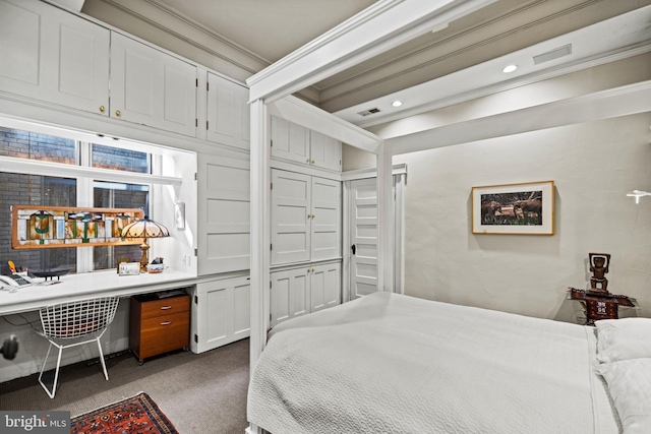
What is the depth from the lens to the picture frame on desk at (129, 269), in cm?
293.2
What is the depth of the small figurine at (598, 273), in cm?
246.3
